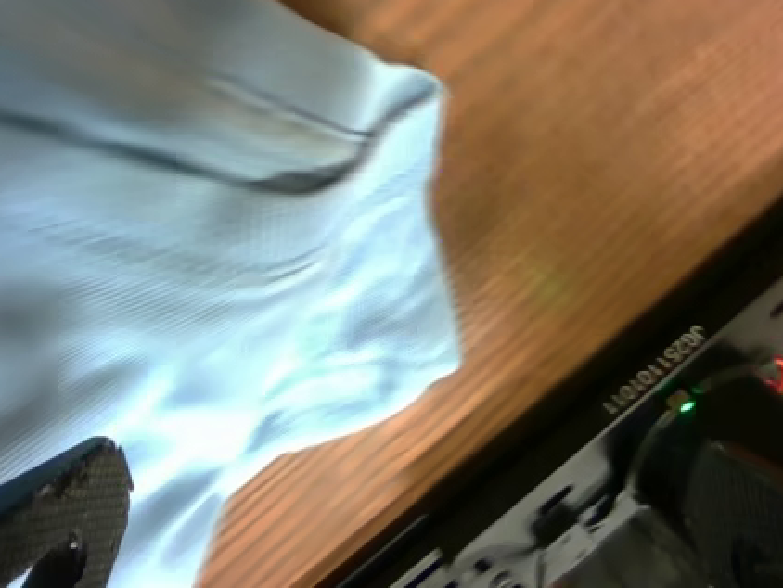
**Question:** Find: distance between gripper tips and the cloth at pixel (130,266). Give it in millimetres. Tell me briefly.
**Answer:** Close to 83 mm.

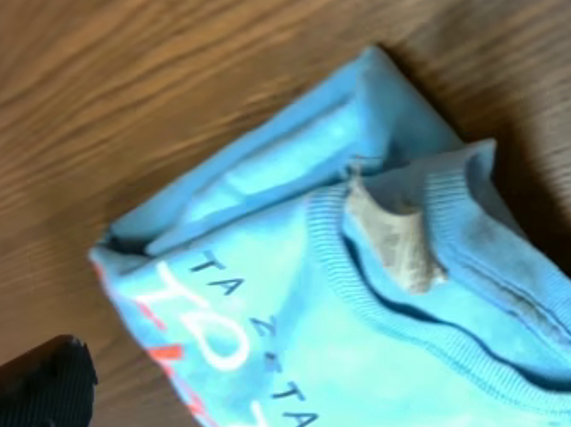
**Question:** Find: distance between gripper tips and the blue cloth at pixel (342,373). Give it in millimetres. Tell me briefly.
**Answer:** Close to 145 mm.

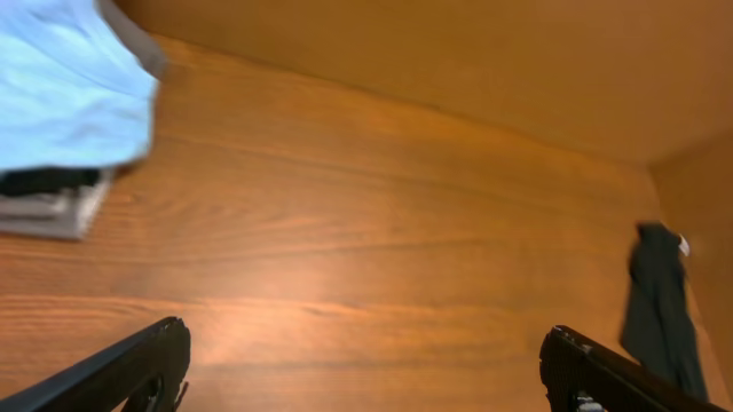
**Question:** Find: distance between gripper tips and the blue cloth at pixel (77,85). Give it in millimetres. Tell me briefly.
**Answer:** Close to 417 mm.

